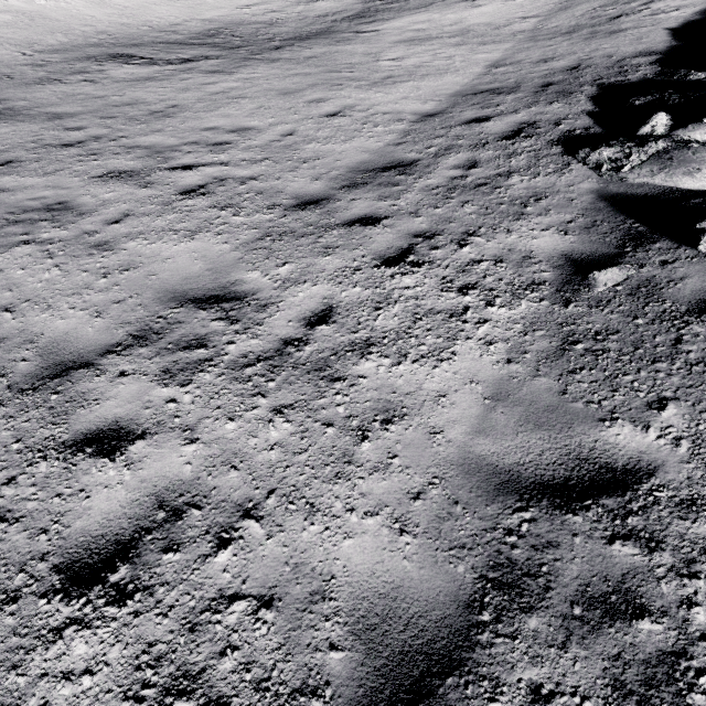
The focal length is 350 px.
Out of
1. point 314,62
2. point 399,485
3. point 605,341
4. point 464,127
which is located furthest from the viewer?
point 314,62

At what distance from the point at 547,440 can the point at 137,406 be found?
12.0 ft

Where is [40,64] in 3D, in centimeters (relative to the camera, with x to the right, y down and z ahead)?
(-1092, -1007, 1233)

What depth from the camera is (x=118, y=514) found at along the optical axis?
272 cm

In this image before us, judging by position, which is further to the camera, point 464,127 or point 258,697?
point 464,127

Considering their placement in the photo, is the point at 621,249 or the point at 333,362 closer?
the point at 333,362

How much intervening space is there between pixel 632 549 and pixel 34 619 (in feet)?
13.1

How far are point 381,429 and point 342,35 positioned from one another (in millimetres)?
16370

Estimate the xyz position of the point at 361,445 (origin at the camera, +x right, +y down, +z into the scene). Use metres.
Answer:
(0.07, 0.79, 3.04)

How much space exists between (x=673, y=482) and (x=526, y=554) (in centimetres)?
119

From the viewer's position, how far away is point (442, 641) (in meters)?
2.16

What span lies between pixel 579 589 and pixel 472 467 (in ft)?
3.20

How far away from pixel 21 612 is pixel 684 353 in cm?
541

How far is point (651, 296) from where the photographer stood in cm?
357

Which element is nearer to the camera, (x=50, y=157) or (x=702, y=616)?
(x=702, y=616)

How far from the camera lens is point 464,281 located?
4156 millimetres

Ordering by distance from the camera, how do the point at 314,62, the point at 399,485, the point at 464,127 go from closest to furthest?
the point at 399,485 → the point at 464,127 → the point at 314,62

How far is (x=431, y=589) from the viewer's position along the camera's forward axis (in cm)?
234

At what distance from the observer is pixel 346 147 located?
23.4ft

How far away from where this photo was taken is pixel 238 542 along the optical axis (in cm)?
257

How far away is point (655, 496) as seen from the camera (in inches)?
98.8

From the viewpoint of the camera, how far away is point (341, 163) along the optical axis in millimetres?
6695

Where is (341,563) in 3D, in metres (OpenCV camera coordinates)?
(-0.08, 1.47, 2.47)
